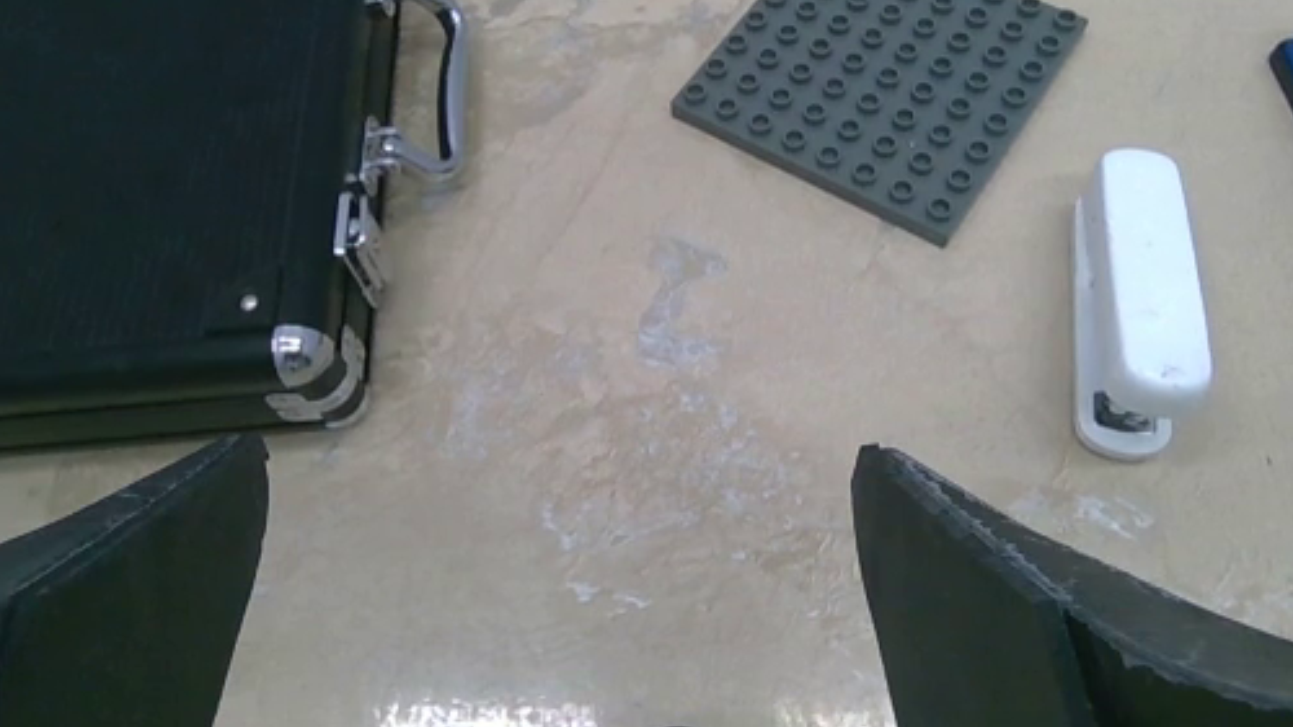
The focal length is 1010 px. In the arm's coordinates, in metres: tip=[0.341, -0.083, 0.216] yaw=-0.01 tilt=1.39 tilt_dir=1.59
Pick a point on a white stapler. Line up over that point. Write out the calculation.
White stapler: pixel (1136, 298)
Going straight down, the gripper lands at: (670, 712)
Gap right in the picture ≈ 0.155 m
Gap up in the picture ≈ 0.110 m
Picture right, in the arm's axes = (cos(yaw), sin(yaw)) = (cos(-0.01), sin(-0.01)) = (1.000, -0.010)
Picture up, in the arm's axes = (-sin(yaw), cos(yaw)) = (0.010, 1.000)
Move = gap right × picture right + gap up × picture up = 0.155 × (1.000, -0.010) + 0.110 × (0.010, 1.000) = (0.156, 0.108) m
Target = tip + move = (0.341, -0.083) + (0.156, 0.108) = (0.497, 0.025) m
Distance to move = √(0.156² + 0.108²) = 0.190 m
Lined up already (within 0.02 m)? 0.190 ≥ 0.02, so no
